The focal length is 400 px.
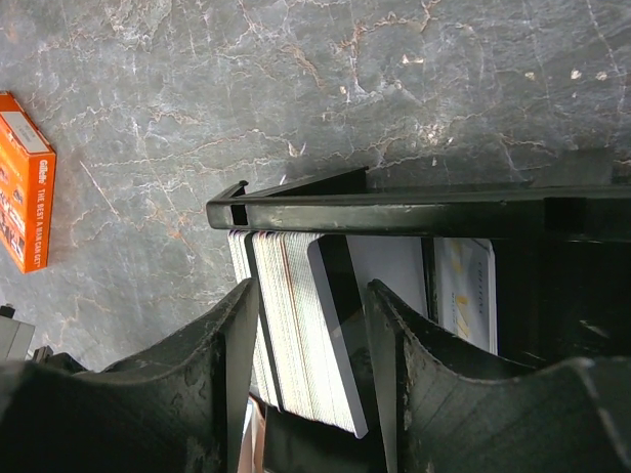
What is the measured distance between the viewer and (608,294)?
13.4 centimetres

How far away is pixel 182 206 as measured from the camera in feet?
0.916

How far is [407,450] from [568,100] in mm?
124

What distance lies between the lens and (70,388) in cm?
3.9

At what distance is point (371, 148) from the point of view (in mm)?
183

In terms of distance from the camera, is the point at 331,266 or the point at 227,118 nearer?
the point at 331,266

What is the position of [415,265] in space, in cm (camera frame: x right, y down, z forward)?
(4.1, 1.2, 16.5)

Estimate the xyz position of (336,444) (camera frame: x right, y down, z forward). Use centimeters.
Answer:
(0.9, 8.6, 16.4)

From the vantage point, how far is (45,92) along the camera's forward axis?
354 millimetres

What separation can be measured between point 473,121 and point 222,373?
0.129 metres

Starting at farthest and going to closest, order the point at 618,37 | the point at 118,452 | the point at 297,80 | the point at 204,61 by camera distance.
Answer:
the point at 204,61
the point at 297,80
the point at 618,37
the point at 118,452

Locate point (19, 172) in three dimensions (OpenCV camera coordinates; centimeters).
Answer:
(-27.8, -6.0, 37.4)

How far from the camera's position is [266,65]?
204 mm

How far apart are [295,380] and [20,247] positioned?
0.412m

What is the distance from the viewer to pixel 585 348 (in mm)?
142

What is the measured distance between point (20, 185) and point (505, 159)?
423 mm

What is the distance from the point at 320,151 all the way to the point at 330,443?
13.3 cm

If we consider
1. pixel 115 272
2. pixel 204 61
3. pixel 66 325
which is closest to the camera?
pixel 204 61

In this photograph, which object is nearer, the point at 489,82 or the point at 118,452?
the point at 118,452

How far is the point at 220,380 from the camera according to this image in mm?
85

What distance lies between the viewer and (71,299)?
1.495 feet

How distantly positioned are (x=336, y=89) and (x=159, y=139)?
14.7 centimetres

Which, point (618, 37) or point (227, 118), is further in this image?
point (227, 118)
